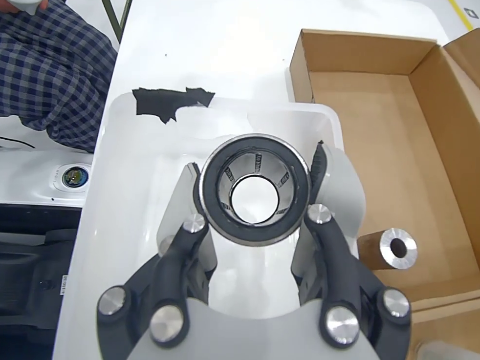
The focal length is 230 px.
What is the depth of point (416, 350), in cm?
22.3
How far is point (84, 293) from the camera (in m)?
0.156
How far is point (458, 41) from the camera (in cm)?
31.6
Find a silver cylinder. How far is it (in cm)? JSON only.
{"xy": [391, 248], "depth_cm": 22.2}
